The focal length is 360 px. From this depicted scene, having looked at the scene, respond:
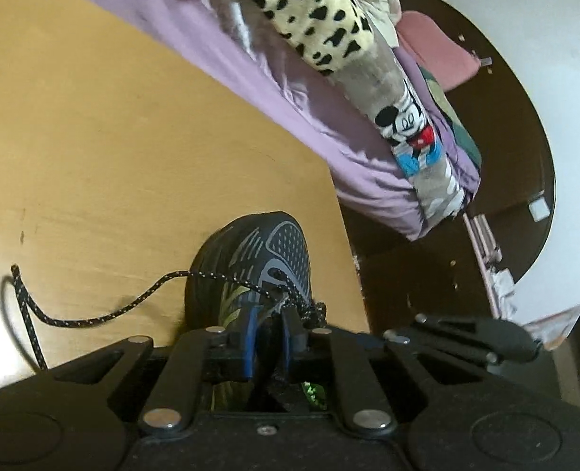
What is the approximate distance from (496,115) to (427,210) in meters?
0.72

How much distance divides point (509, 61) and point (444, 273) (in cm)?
128.5

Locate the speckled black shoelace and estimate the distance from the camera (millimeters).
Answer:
(81, 323), 171 millimeters

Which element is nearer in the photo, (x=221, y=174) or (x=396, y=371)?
(x=396, y=371)

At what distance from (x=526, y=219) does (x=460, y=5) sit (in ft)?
4.60

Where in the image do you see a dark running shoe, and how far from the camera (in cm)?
(260, 259), 24.1 cm

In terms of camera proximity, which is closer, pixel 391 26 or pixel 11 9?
pixel 11 9

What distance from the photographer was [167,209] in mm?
265

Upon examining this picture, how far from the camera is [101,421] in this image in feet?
0.17

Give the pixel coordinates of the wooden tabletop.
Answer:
[75,127]

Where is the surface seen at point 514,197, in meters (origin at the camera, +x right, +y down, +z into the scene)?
(0.973, -0.162, 1.306)

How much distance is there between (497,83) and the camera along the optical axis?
1436 millimetres

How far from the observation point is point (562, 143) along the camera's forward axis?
129.5 cm

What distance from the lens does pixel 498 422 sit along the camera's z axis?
53 millimetres

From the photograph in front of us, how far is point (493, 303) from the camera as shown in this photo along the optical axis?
3.571 ft

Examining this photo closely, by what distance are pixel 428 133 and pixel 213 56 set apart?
61.0 cm

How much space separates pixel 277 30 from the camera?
0.45 meters

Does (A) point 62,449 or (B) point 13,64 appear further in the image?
(B) point 13,64

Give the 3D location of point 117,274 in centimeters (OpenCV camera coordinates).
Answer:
(-10.9, 2.5, 20.5)

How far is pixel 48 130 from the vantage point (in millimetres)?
190
